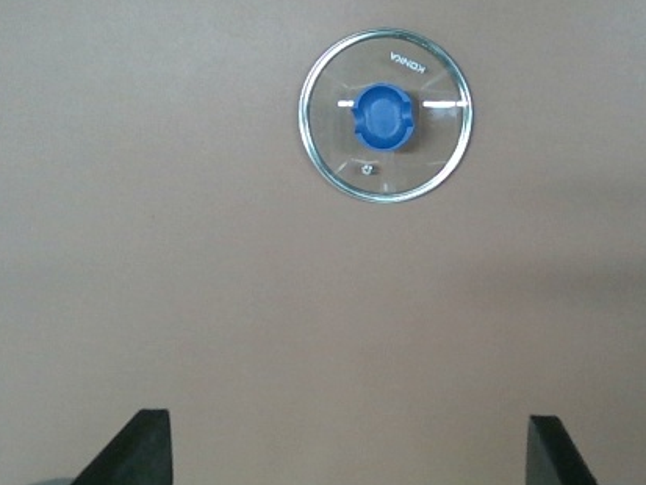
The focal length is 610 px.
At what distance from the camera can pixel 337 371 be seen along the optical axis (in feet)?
2.214

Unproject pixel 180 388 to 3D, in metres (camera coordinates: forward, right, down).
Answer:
(0.708, -0.158, 0.164)

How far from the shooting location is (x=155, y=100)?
0.637m

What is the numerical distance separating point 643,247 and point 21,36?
67.5 centimetres

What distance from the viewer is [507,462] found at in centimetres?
66.9

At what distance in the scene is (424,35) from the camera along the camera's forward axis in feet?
1.910

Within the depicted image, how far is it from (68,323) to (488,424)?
0.481m

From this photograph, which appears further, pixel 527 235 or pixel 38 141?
pixel 38 141

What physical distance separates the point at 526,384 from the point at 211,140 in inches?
16.69

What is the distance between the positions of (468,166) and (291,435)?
14.19 inches

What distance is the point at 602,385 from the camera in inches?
24.89

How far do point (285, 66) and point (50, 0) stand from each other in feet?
0.808

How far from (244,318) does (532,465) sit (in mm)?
554

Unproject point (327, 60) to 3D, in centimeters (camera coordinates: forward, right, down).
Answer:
(60.0, 0.5, -18.2)

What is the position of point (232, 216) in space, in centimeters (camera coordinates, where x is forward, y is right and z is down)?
(65.3, -9.4, -2.8)

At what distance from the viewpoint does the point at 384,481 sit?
0.697m

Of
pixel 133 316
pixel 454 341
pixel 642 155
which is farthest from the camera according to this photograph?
pixel 133 316

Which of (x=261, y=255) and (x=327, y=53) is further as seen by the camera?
(x=261, y=255)

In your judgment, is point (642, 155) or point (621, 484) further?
point (621, 484)

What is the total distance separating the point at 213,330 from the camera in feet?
2.250

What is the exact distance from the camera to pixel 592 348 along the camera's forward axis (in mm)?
625

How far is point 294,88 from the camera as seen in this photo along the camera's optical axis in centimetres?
61.3

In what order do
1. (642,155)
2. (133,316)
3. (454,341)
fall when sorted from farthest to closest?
(133,316), (454,341), (642,155)
